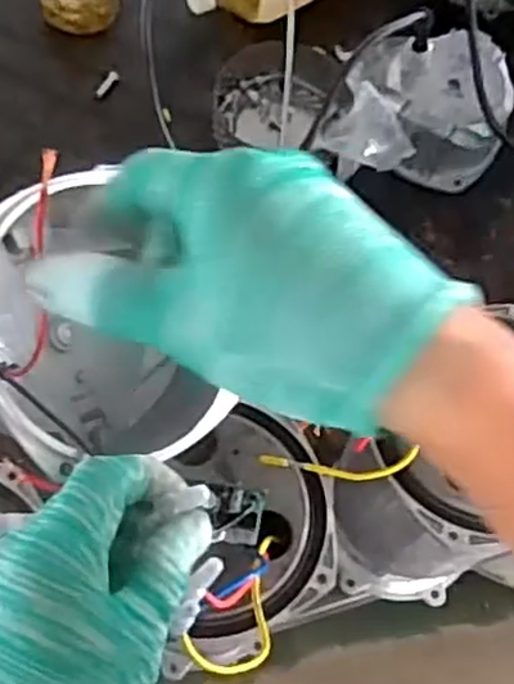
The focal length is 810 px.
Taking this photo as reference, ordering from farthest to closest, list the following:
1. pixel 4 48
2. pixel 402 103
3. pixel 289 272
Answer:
pixel 4 48
pixel 402 103
pixel 289 272

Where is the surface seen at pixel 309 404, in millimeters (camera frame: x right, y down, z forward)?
(16, 21, 254)

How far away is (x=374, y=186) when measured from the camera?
80.0 centimetres

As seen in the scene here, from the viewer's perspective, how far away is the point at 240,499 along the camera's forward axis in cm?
39.2

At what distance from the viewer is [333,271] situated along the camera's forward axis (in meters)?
0.249

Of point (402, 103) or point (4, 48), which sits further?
point (4, 48)

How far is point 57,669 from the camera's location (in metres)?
0.273

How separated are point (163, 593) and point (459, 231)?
581 mm

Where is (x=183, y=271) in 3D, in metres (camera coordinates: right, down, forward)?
(-0.024, -0.022, 0.265)

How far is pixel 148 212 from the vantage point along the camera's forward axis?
28.7 cm

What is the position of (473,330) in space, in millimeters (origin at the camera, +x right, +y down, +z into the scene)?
(66, -2, 257)

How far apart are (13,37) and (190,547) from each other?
70.3cm

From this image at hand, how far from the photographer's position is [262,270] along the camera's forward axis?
253 mm

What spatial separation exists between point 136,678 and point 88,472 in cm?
8.1

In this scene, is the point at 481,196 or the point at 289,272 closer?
the point at 289,272

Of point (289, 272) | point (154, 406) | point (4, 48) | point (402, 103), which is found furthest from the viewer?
point (4, 48)

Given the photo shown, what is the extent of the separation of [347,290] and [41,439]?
15.9cm

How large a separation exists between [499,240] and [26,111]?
1.582 feet

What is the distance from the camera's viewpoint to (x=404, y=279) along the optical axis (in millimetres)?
255

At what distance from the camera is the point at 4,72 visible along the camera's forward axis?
2.760 feet

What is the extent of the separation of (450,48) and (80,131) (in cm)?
36.3

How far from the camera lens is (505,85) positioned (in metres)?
0.805

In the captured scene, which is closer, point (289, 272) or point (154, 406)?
point (289, 272)
